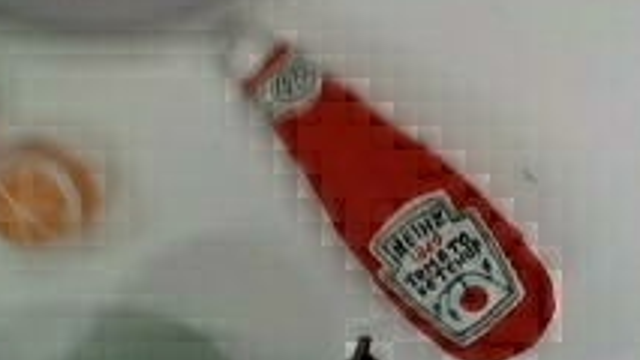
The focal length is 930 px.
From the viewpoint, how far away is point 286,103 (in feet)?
1.45

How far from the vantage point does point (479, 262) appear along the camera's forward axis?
0.42 m

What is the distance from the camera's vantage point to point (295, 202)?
18.24 inches

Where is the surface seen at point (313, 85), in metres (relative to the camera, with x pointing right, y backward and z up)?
(-0.003, -0.441, 0.045)

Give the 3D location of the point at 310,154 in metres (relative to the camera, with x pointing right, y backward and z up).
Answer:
(-0.004, -0.439, 0.012)

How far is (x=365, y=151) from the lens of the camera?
434 mm

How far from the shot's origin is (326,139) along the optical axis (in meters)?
0.44

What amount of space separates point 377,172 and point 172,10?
4.84 inches

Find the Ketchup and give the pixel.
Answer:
(407, 223)

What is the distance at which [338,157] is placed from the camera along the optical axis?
1.431 feet

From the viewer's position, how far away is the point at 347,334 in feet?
1.51

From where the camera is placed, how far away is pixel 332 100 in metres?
0.44
